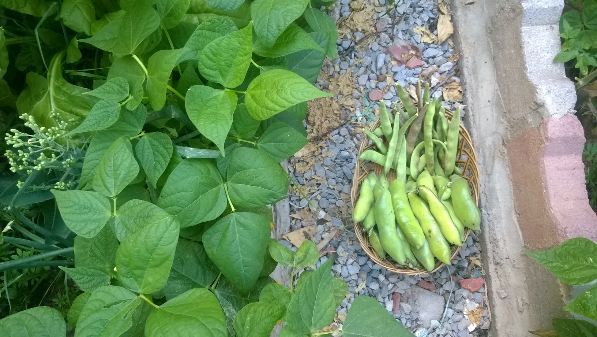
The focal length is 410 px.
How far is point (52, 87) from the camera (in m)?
0.622
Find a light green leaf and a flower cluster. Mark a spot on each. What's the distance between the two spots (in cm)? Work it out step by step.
Light green leaf: at (278, 93), depth ≈ 46.5 cm
Flower cluster: at (42, 150), depth ≈ 55.8 cm
Difference across the image ≈ 33.6 cm
Depth difference = 55.8 - 46.5 = 9.3 cm
Straight-line distance = √(difference across the image² + depth difference²) = √(33.6² + 9.3²) = 34.9 cm
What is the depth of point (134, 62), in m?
0.544
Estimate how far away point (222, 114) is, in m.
0.472
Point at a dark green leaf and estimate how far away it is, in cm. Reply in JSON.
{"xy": [239, 247], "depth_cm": 52.9}
